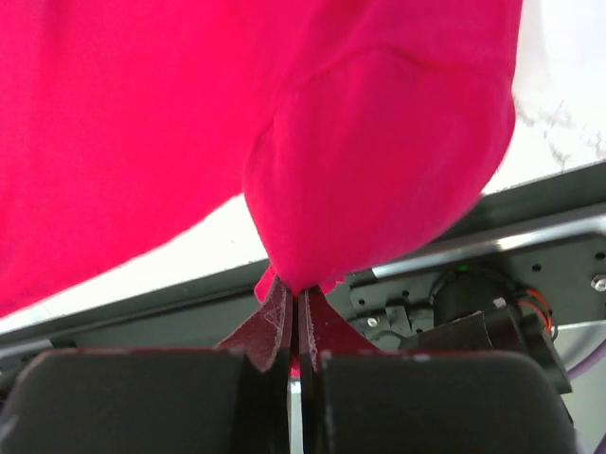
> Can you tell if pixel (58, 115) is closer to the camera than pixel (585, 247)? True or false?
False
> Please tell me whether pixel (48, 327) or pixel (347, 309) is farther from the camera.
Pixel (48, 327)
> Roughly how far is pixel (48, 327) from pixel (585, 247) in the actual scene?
Around 64.5 cm
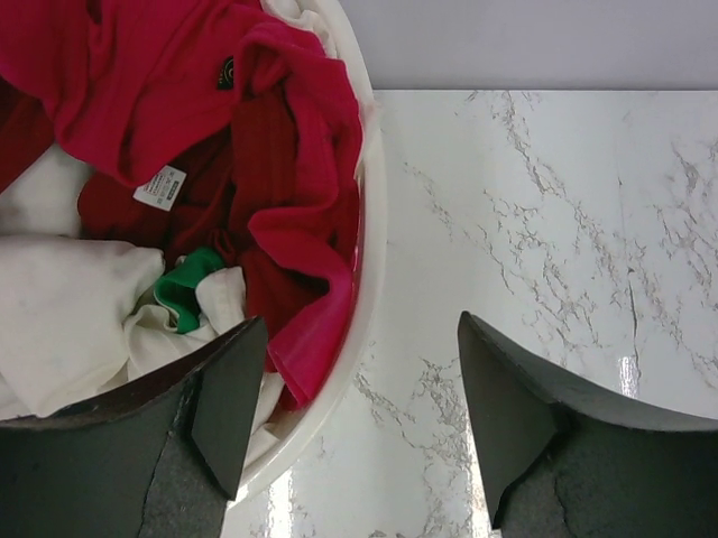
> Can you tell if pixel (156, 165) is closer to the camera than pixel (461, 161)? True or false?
True
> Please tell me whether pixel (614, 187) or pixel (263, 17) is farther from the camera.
Pixel (614, 187)
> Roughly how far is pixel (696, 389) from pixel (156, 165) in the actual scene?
Around 46.9 cm
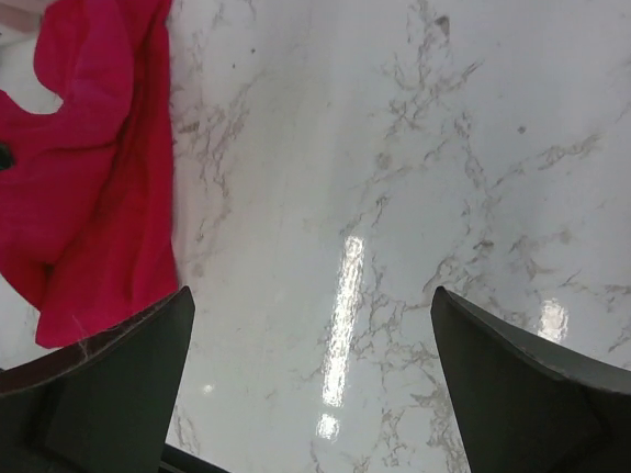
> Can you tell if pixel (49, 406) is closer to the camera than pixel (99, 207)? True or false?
True
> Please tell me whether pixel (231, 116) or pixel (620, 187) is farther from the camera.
Pixel (231, 116)
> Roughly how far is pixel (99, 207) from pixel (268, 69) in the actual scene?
Around 20.6 cm
